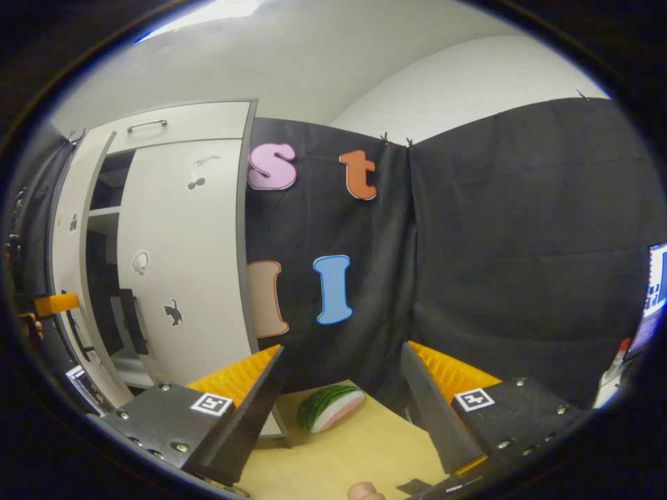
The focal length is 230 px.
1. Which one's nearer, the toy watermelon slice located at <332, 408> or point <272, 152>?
toy watermelon slice located at <332, 408>
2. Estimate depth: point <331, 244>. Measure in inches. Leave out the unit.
34.4
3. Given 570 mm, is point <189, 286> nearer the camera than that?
Yes
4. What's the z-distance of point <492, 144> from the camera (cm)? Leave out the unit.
66.0
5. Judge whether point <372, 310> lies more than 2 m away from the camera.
No
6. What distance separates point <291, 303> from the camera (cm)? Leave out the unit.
80.1
